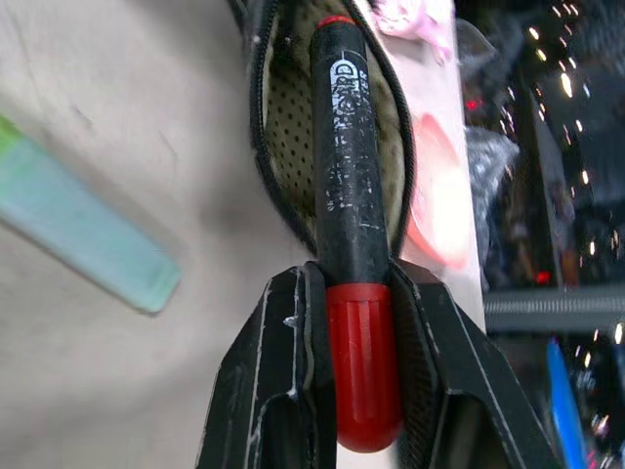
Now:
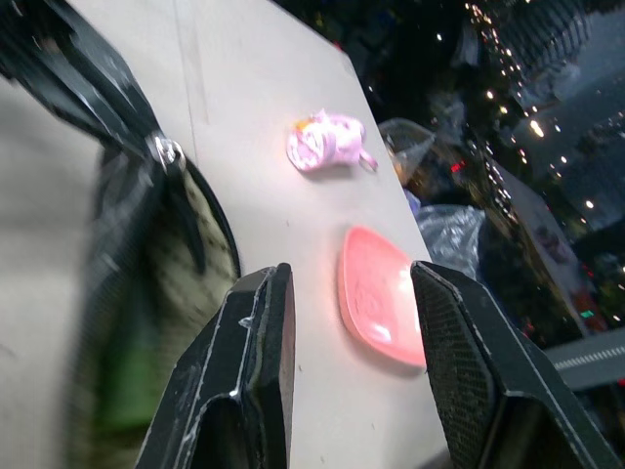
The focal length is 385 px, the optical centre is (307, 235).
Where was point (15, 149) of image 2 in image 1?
out of view
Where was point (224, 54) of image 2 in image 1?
out of view
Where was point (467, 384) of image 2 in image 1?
on the gripper
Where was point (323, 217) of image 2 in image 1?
hidden
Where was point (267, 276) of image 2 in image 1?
on the gripper
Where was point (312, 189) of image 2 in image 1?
hidden
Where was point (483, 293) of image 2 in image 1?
on the gripper
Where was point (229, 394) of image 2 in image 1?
on the gripper
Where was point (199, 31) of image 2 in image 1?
out of view
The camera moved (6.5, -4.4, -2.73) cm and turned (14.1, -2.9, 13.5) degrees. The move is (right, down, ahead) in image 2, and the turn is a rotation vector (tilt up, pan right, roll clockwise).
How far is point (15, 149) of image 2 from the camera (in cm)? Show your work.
Same point in image 1: out of view, so can't triangulate
Depth by eye ≈ 23.6 cm
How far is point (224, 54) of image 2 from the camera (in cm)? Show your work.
Same point in image 1: out of view, so can't triangulate
Depth by eye ≈ 47.5 cm
